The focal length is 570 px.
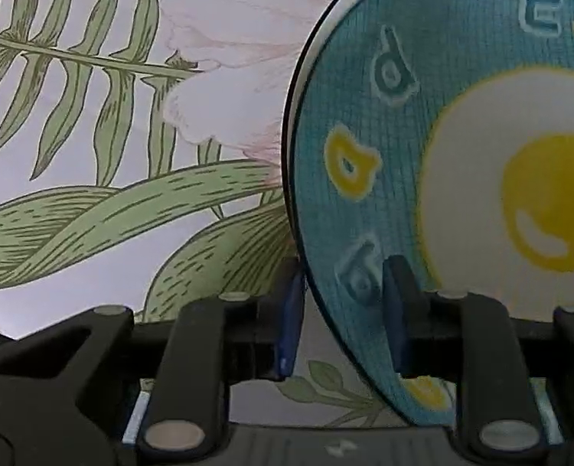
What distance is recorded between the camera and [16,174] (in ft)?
0.699

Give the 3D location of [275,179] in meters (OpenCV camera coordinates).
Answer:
(-0.004, -0.020, 0.214)

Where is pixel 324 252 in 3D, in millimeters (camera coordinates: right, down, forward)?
(10, 5, 156)

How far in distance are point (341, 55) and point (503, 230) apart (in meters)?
0.080

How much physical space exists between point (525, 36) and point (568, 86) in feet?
0.083

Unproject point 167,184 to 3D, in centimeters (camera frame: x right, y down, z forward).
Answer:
(-4.5, -1.8, 21.3)

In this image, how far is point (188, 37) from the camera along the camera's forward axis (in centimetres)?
22.5

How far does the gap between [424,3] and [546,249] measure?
3.76 inches

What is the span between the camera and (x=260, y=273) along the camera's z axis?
206 millimetres

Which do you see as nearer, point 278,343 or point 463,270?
point 278,343

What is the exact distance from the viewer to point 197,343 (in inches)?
3.52

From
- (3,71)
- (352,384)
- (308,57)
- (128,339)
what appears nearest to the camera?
(128,339)

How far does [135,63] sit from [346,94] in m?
0.099

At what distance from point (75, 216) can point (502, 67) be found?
16.8 centimetres

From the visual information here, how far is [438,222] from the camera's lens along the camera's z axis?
0.181 m

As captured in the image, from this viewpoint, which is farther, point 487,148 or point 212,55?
point 212,55

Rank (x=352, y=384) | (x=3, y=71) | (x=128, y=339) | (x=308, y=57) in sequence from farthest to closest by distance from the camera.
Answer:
(x=3, y=71)
(x=352, y=384)
(x=308, y=57)
(x=128, y=339)

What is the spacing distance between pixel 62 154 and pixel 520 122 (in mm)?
175

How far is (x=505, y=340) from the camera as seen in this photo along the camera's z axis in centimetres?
8.6

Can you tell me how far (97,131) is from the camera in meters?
0.217

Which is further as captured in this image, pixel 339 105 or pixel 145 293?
pixel 145 293

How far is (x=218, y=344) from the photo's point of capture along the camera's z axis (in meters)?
0.089

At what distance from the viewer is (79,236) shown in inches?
8.20
